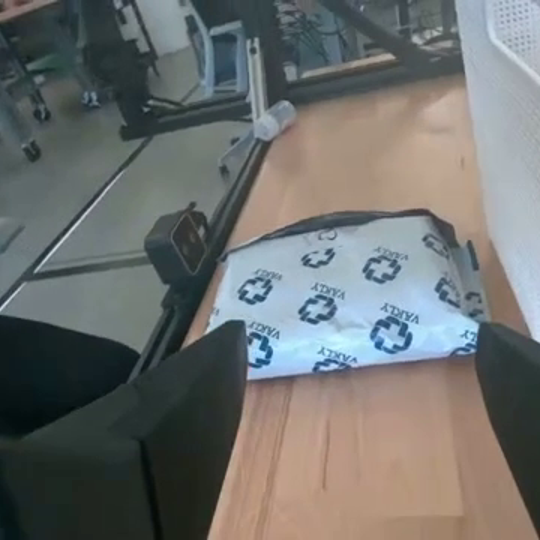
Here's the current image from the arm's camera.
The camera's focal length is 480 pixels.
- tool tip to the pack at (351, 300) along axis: 17.4 centimeters
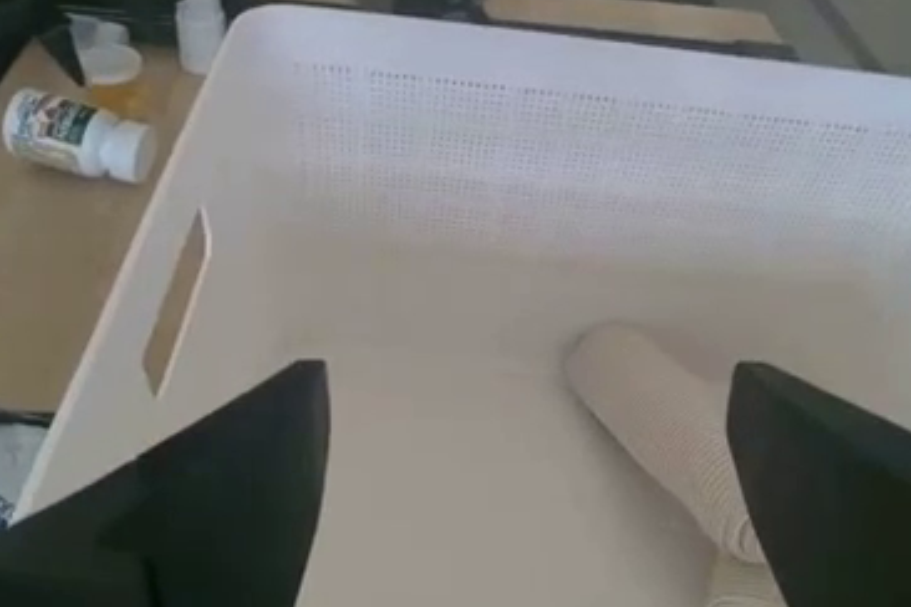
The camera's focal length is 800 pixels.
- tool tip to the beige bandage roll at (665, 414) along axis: 30.4 centimeters
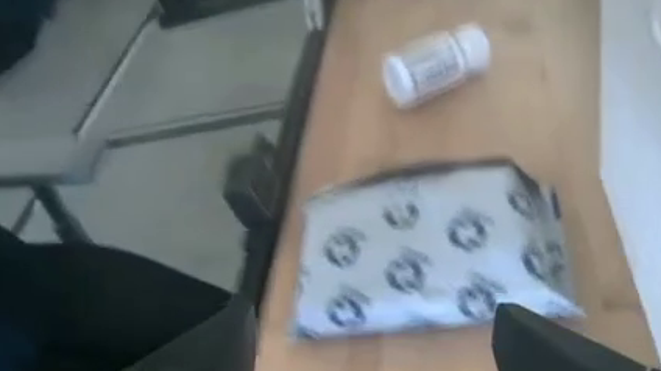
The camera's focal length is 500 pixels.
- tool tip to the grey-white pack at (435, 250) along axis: 20.9 centimeters
